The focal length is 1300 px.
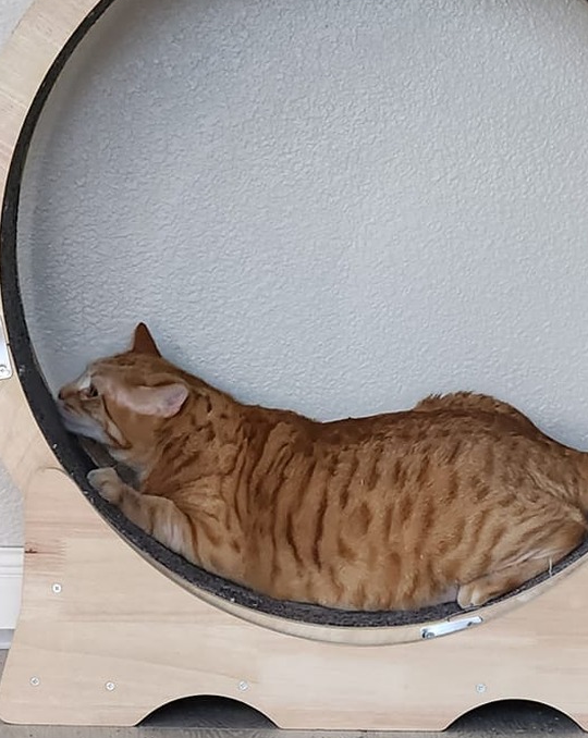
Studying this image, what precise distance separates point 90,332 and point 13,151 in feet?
1.28

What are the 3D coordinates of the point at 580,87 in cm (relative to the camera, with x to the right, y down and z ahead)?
(36, -36, 163)

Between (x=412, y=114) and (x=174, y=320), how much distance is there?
40 cm

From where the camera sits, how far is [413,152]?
5.35 ft

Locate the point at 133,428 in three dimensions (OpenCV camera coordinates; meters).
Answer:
(-0.19, 0.07, 1.56)

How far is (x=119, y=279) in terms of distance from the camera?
1640mm

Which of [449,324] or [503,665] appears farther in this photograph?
[449,324]

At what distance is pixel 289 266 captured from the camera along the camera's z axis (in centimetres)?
165

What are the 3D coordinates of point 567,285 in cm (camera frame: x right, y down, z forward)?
(35, -11, 167)

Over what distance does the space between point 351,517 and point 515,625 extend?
0.77 ft

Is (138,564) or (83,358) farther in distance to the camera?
(83,358)

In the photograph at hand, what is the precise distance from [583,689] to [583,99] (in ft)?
2.38

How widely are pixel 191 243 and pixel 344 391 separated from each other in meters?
0.28

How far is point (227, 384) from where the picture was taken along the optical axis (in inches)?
66.0

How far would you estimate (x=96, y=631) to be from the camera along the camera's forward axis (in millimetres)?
1366

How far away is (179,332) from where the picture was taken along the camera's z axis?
1659 millimetres

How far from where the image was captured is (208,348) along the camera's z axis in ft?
5.47

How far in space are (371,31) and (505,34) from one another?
17 cm

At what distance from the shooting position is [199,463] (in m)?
1.55

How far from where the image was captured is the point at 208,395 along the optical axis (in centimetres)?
158

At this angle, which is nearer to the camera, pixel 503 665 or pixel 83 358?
pixel 503 665
